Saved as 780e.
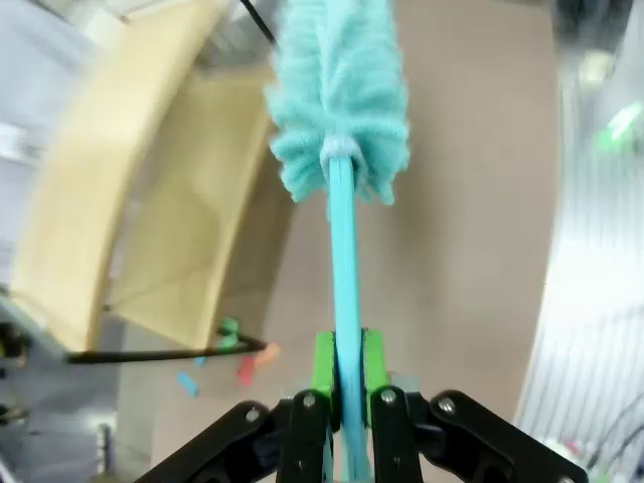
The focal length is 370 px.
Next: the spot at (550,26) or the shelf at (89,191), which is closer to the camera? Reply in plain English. That would be the shelf at (89,191).
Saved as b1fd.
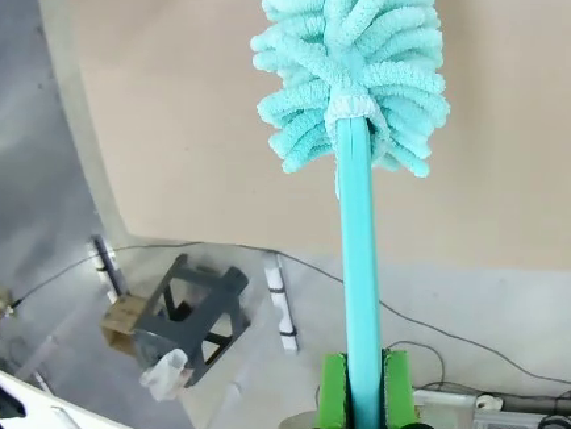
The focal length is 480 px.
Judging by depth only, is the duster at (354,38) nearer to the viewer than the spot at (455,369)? yes
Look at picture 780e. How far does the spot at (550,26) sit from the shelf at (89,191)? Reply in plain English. About 79.3 centimetres.
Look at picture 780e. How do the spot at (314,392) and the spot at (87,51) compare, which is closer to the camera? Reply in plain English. The spot at (314,392) is closer to the camera.
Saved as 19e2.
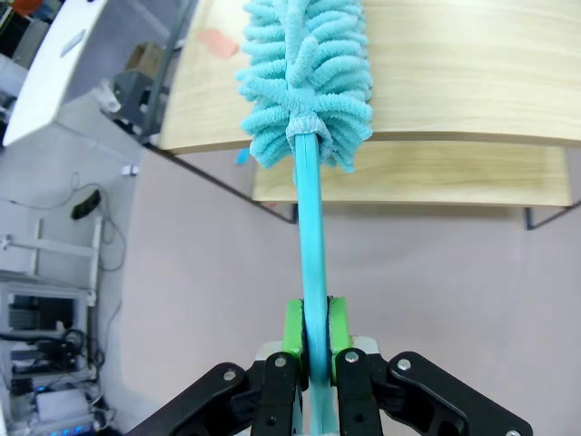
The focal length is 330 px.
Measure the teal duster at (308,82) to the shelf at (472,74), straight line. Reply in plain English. My estimate is 12.3 centimetres.
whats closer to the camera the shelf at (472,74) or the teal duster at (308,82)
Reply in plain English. The teal duster is nearer the lens.
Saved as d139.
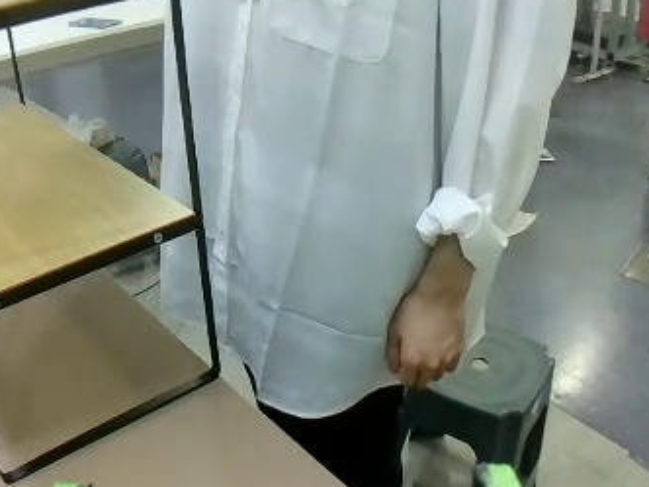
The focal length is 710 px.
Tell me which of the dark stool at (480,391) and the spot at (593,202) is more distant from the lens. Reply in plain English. It's the spot at (593,202).
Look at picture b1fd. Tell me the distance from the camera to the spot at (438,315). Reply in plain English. Roughly 160.6 centimetres.
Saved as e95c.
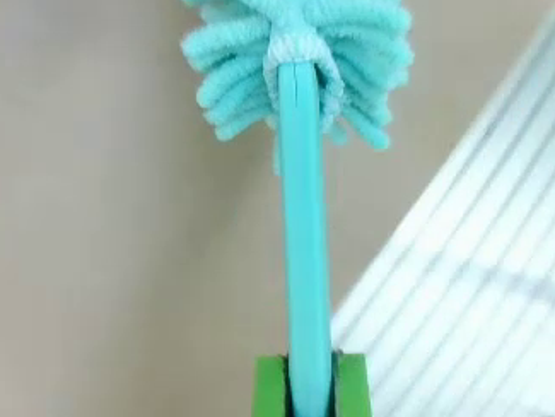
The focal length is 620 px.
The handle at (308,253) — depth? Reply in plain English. Estimated at 13.6 centimetres.
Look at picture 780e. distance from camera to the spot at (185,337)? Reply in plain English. The camera is 42.7 centimetres from the spot at (185,337).
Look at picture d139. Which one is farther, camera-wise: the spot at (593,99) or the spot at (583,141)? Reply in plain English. It's the spot at (593,99).
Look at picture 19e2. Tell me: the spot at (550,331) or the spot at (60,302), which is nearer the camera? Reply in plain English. The spot at (550,331), it seems.
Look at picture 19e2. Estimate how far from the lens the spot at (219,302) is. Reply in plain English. Estimated at 58.8 centimetres.
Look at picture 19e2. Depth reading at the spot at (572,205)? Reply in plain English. 28.5 centimetres from the camera.
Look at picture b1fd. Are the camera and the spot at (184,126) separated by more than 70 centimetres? no
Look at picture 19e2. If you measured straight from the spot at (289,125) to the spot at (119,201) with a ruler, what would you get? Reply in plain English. About 210.4 centimetres, straight-line.
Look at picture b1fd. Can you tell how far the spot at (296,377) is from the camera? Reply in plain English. It's roughly 207.2 centimetres from the lens.
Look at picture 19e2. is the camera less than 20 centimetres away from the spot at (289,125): yes
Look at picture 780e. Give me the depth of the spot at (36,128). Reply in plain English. 45.2 centimetres from the camera.
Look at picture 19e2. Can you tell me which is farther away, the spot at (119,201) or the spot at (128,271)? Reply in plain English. The spot at (119,201) is deeper.
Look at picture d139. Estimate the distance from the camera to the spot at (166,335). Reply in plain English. That's 66.0 centimetres.
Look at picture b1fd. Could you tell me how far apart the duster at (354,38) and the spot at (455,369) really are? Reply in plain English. Close to 180.3 centimetres.
